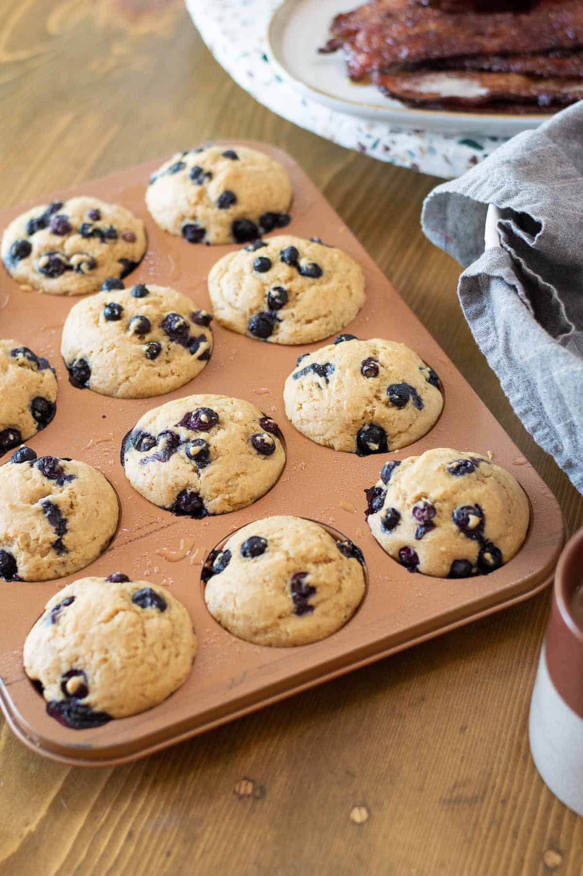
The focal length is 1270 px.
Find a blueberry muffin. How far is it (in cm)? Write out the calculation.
Location: (108, 649)
Edges: (31, 679), (188, 618)
Apparent size = √((188 - 31)² + (679 - 618)²) = 168 px
Real size ≈ 6.9 cm
Depth = focal length × real size / apparent size = 1270 × 6.9 / 168 = 52.2 cm
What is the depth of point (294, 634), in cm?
52.6
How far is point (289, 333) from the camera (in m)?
0.651
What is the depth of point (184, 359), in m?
0.641
